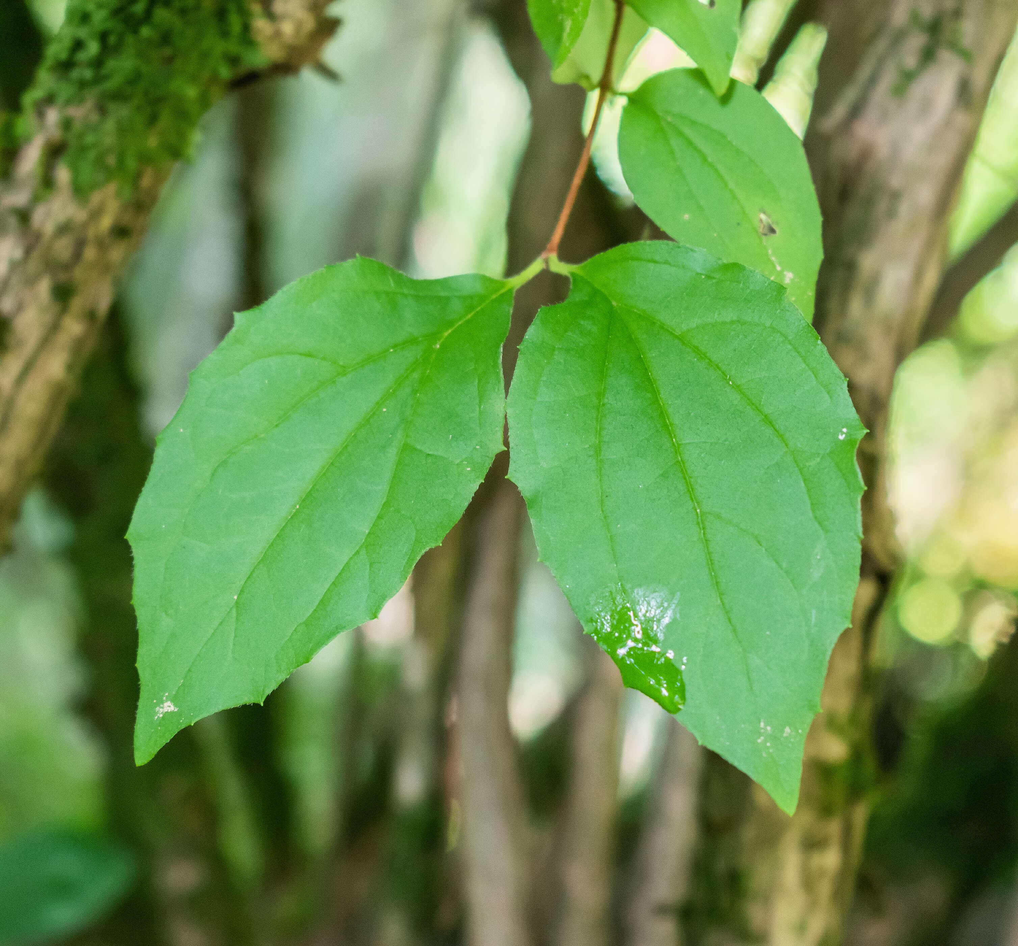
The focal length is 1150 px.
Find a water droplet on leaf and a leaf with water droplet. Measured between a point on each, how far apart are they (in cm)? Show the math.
Water droplet on leaf: pixel (641, 643), depth ≈ 15.7 cm
Leaf with water droplet: pixel (696, 490), depth ≈ 16.1 cm
Offset across the image ≈ 2.2 cm
Depth offset = 16.1 − 15.7 = 0.4 cm
Straight-line distance = √(offset across the image² + depth offset²) = √(2.2² + 0.4²) = 2.2 cm
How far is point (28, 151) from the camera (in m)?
0.218
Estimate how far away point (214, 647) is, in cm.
16.3
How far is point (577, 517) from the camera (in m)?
0.162
